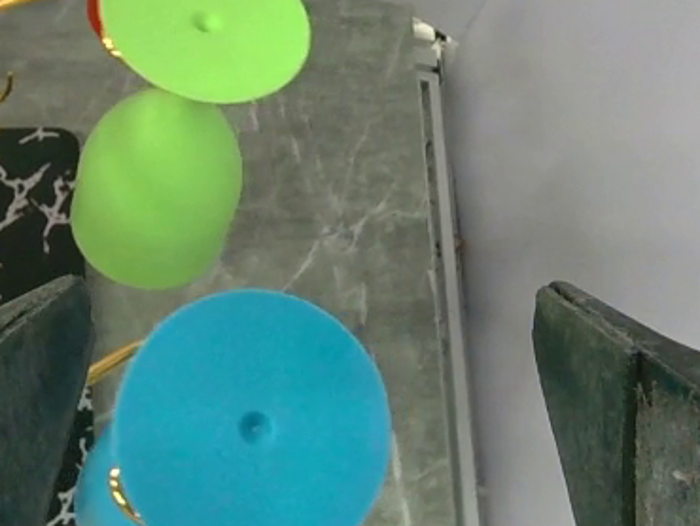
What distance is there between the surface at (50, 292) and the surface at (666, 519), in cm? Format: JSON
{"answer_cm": 10.4}

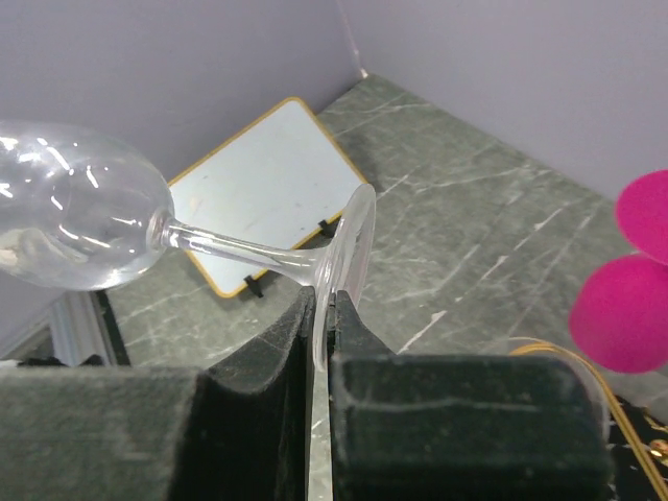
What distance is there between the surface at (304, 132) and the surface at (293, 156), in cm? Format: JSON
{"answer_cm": 4.4}

